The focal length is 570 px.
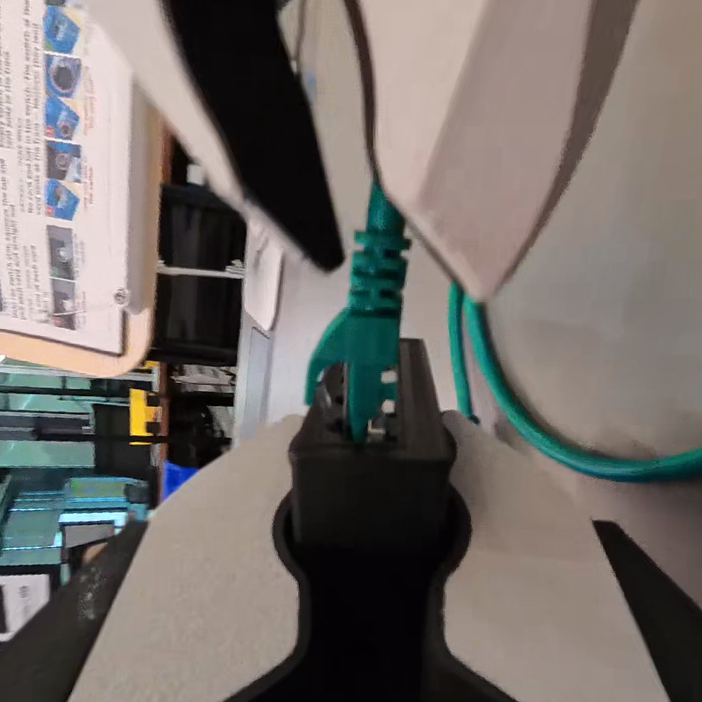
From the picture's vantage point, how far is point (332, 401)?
0.095m

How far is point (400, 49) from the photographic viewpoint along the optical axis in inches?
2.18

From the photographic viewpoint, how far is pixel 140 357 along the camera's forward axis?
51.0 cm

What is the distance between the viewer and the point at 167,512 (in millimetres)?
93

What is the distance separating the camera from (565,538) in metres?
0.084

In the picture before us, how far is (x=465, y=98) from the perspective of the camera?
5.4 centimetres

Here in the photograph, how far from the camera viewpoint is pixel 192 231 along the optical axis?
6.346 feet

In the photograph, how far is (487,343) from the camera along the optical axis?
0.730 ft

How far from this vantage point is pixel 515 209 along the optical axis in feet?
0.209
